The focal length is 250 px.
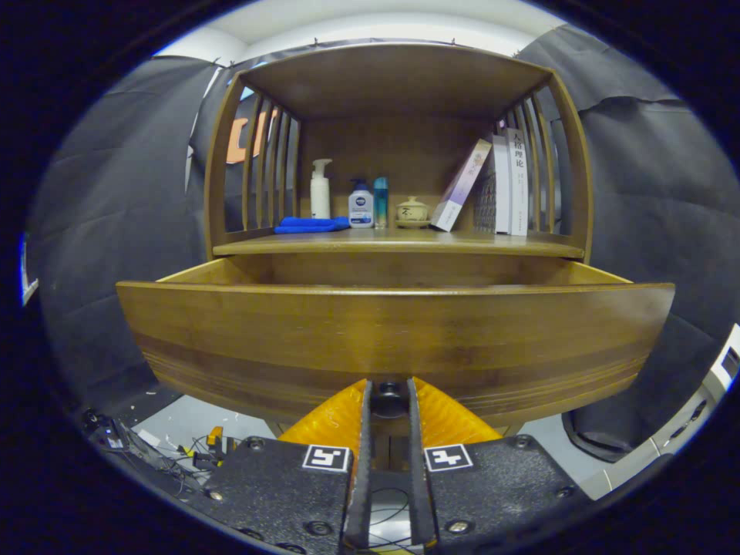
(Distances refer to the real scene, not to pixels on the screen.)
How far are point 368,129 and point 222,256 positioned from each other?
529mm

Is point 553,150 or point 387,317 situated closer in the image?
point 387,317

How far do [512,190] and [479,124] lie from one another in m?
0.303

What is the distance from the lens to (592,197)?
9.06 inches

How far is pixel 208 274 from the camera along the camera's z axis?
284 millimetres

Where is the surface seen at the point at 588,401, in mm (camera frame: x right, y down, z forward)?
(207, 135, 142)

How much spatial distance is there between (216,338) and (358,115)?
69.8 centimetres

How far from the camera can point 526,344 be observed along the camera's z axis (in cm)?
14.0

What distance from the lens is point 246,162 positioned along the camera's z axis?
0.391 metres

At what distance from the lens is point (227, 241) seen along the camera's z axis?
1.208 ft

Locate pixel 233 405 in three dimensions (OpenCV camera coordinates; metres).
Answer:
(-0.126, 0.128, 0.173)

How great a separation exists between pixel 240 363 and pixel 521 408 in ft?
0.737

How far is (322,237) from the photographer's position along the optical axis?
380 mm

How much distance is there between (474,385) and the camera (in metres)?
0.148

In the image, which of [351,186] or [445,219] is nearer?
[445,219]

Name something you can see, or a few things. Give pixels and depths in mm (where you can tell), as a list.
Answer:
- wooden cabinet [398, 85]
- small lidded ceramic pot [412, 210]: 547 mm
- small dark knob [389, 399]: 126 mm
- white-and-blue pump bottle [361, 205]: 598 mm
- white pump bottle [320, 190]: 563 mm
- folded blue cloth [310, 224]: 520 mm

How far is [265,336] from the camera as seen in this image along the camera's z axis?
152 mm

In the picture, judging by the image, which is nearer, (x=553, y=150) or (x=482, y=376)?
(x=482, y=376)
